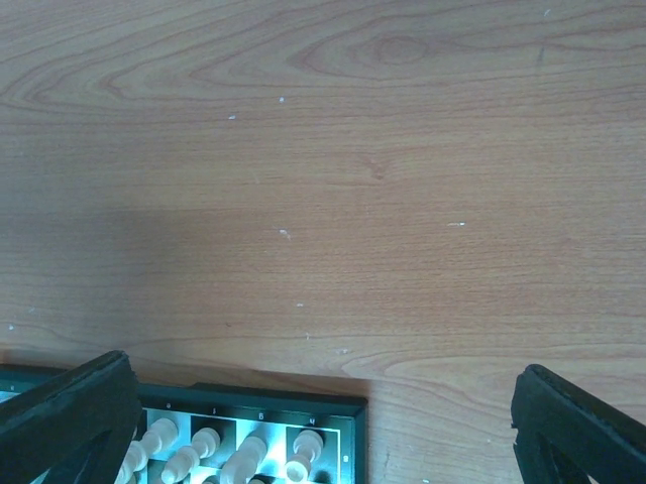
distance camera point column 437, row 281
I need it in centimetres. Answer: It's roughly 23.0 cm from the lens.
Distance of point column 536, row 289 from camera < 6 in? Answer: No.
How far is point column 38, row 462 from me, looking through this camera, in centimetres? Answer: About 6.3 cm from the camera.
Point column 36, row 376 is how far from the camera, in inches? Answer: I'd estimate 10.9 in.
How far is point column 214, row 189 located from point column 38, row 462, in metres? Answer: Straight line: 0.213 m.
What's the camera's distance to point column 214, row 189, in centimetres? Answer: The camera is 26.3 cm from point column 214, row 189.
